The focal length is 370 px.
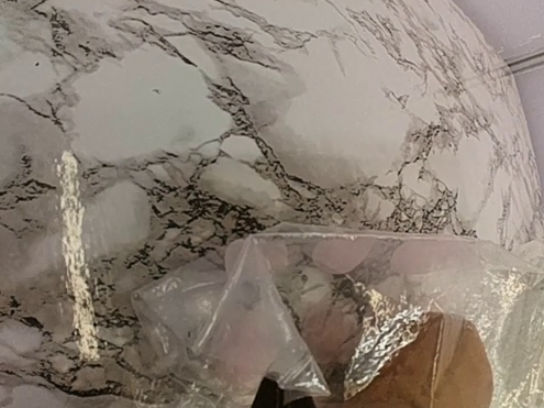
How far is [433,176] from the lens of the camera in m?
0.243

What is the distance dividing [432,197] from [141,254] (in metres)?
0.199

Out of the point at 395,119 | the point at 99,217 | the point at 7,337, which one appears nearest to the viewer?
the point at 7,337

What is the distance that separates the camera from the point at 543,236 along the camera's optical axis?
58.9 cm

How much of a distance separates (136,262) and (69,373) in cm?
3.8

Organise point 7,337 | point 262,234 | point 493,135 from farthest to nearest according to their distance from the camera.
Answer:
1. point 493,135
2. point 262,234
3. point 7,337

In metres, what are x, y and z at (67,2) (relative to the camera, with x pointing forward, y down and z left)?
(0.096, -0.064, 0.067)

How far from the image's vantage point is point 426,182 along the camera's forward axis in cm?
23.4

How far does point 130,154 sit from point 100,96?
0.020 meters

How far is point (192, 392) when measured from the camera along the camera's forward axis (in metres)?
0.105

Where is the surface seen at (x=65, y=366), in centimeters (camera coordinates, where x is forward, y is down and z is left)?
(8.2, 4.3, 5.5)

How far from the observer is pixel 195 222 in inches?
4.59

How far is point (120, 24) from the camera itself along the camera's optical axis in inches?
4.24

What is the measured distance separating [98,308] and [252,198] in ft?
0.217

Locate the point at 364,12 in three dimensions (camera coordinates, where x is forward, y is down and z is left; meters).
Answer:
(0.223, -0.130, -0.062)

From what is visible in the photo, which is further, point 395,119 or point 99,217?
point 395,119

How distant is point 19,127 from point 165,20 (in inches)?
2.60

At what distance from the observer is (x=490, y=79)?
1.541 ft

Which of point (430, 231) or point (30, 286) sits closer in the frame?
point (30, 286)

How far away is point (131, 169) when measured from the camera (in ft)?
0.344

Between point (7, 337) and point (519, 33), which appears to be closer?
point (7, 337)

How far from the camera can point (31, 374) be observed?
7.5 cm

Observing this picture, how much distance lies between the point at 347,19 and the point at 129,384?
0.219 m
